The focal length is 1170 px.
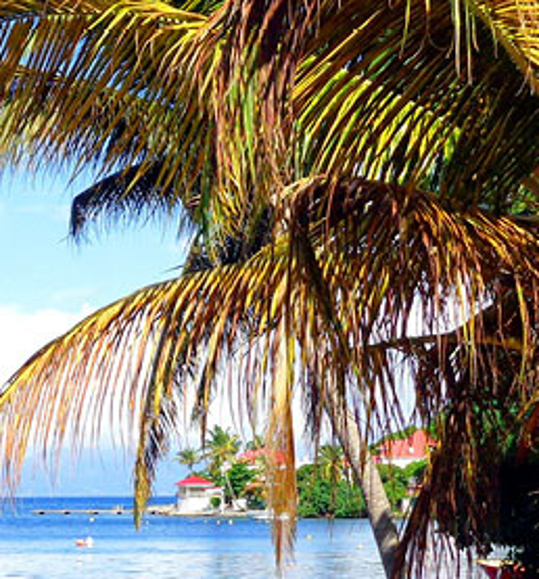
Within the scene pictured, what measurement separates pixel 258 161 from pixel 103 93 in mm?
1548

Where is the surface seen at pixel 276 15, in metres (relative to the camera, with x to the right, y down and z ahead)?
(0.03, -0.92, 3.97)

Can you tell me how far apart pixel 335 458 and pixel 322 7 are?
184 cm

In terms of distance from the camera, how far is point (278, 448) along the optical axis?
4.55 meters

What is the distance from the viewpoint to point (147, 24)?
202 inches

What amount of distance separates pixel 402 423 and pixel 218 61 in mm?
1851

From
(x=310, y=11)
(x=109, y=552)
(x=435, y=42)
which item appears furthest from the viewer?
(x=109, y=552)

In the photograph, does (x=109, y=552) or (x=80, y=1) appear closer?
(x=80, y=1)

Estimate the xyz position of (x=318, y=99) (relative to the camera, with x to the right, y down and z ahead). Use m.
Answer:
(0.21, -0.80, 4.95)

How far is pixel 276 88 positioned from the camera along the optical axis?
12.8 feet

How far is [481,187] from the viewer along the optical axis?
5265 millimetres

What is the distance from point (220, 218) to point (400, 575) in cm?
225

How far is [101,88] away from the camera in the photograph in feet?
17.5

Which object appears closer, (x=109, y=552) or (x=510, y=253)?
(x=510, y=253)

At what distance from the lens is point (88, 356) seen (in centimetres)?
518

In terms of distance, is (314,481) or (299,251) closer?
(299,251)

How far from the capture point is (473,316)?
478cm

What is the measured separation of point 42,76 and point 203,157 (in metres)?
0.79

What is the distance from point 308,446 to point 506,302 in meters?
1.05

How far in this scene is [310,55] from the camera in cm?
462

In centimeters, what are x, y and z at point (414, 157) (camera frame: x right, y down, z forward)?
(66, -59, 530)

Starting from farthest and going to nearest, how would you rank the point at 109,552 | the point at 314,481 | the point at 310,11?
the point at 109,552
the point at 314,481
the point at 310,11

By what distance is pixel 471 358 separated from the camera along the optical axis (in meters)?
4.78
